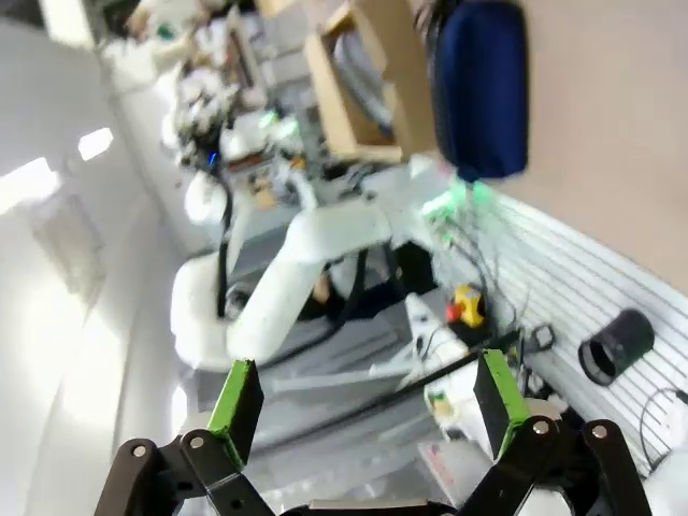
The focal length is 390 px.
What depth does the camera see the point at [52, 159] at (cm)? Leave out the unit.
251.9
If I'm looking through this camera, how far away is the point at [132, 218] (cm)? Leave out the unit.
415.7
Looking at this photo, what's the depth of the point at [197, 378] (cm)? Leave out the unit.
397.4
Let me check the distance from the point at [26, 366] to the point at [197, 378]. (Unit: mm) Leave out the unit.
2568
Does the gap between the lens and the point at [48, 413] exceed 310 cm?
no
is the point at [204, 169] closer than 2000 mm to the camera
yes
